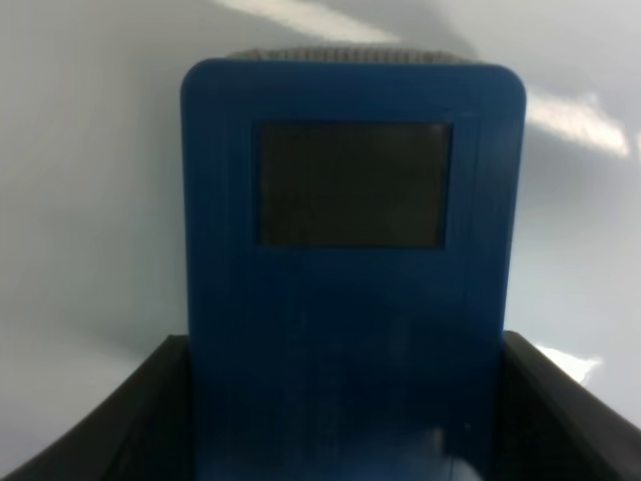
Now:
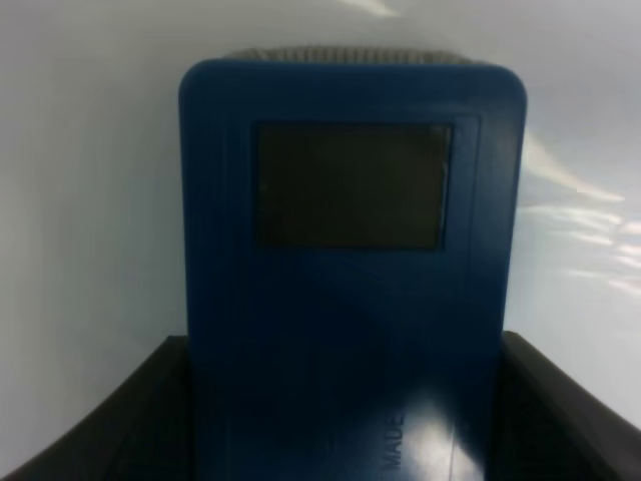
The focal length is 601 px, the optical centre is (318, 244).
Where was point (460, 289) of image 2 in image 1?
moved
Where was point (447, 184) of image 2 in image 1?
moved
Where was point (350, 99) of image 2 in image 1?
moved
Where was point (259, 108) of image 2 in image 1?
moved
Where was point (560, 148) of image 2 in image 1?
out of view
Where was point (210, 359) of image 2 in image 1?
moved
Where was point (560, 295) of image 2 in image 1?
out of view
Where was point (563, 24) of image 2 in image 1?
out of view
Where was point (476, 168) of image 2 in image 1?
moved
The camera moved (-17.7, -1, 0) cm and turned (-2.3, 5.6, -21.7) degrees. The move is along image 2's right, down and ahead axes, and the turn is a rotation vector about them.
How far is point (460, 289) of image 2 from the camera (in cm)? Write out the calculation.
In image 1: it moved, so can't triangulate
Depth by eye ≈ 10.4 cm
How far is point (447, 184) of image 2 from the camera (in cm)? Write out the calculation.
In image 1: it moved, so can't triangulate
Depth by eye ≈ 9.9 cm
